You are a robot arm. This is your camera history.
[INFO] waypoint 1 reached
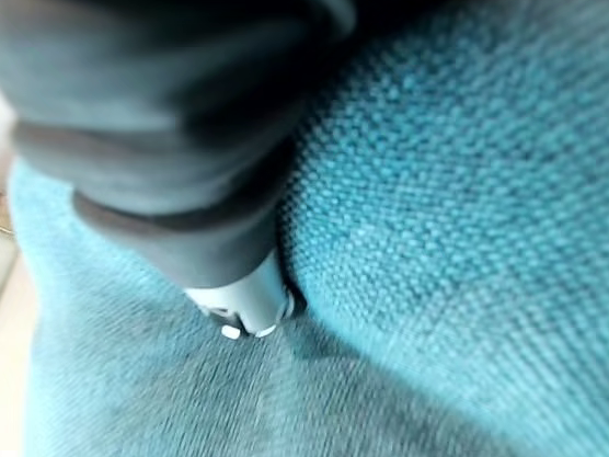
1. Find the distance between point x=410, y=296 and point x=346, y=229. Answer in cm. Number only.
2.4
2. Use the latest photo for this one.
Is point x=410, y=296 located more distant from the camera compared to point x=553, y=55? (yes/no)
yes
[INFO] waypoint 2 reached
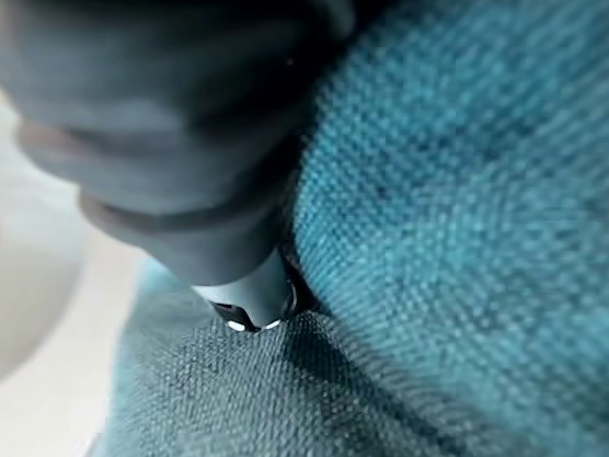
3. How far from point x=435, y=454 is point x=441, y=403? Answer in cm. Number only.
1.3
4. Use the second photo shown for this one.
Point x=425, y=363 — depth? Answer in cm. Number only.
8.2
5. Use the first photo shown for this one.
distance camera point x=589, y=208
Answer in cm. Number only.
6.5
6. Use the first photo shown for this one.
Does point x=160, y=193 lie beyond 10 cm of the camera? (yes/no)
no
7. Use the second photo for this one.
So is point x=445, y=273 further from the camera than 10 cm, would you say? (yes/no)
no
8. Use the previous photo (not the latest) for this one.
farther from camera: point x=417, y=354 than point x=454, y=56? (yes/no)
yes
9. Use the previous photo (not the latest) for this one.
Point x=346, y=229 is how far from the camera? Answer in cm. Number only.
8.4
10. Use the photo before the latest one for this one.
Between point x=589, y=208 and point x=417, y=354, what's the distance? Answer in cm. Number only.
4.9
